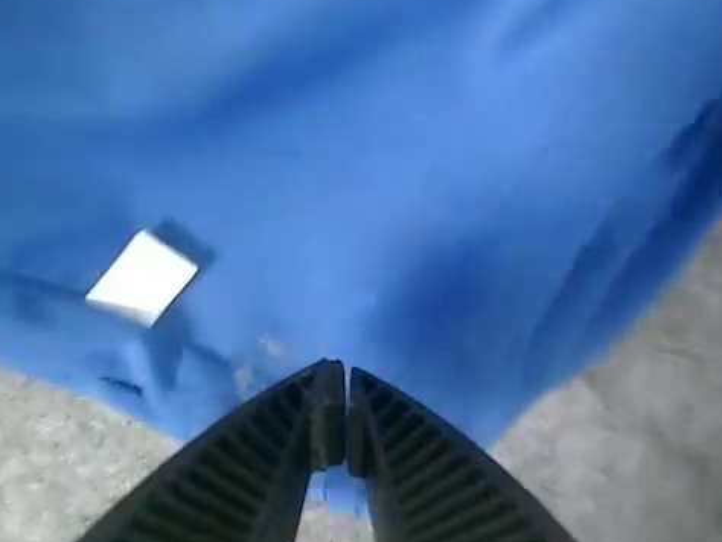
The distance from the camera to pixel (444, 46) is 15.6 cm.
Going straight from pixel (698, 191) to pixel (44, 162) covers 15.7 cm.
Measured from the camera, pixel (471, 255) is 16.4 cm away.
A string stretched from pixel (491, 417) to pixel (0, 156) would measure 13.1 cm.
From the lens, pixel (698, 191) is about 17.0 cm away.
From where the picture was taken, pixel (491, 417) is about 17.4 cm away.
